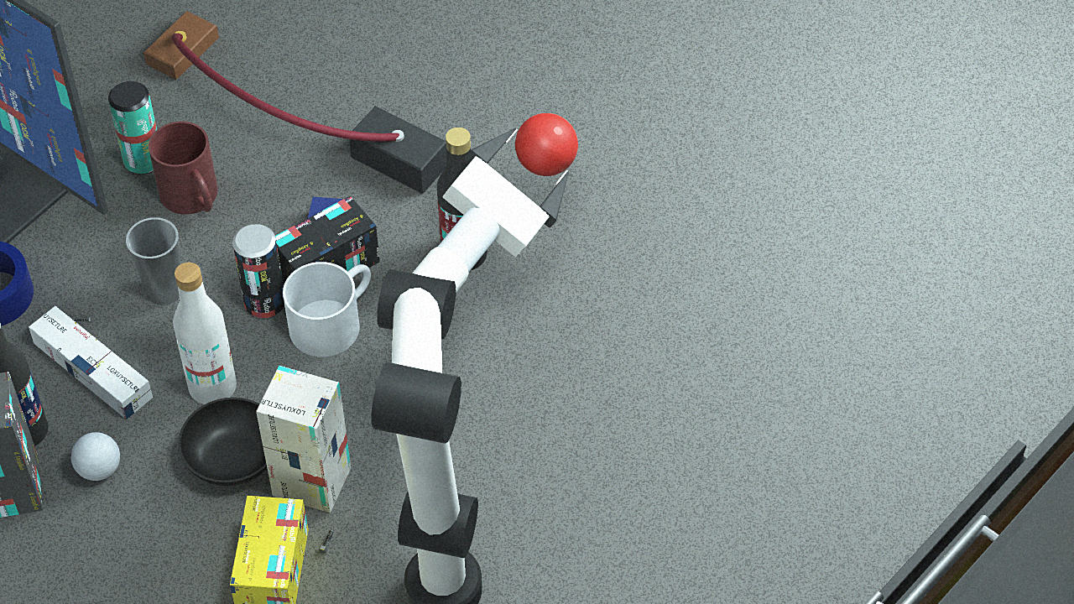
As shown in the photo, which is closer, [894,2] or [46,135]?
[46,135]

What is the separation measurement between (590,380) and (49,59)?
2.500ft

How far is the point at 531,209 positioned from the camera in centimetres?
257.4

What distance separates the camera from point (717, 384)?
271.8 centimetres

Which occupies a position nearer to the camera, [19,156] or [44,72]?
[44,72]

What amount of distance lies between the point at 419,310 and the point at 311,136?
667 millimetres

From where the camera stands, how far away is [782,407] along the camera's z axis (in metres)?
2.697

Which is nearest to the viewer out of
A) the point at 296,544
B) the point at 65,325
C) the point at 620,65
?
the point at 296,544

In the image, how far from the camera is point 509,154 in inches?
115.92

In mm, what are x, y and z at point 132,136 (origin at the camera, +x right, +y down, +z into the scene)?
(-531, -217, 2860)

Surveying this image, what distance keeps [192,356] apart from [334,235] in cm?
26.0

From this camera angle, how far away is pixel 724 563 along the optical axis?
8.418ft

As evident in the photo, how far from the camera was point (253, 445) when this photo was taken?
8.739 ft

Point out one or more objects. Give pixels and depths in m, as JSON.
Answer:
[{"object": "cup", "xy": [156, 257], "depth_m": 2.703}, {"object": "ball", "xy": [95, 456], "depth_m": 2.597}]

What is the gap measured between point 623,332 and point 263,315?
0.458 m

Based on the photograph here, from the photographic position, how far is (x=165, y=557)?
2.575 meters

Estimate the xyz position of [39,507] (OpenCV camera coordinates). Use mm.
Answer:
(-594, 245, 2607)

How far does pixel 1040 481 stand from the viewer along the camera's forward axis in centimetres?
224.5
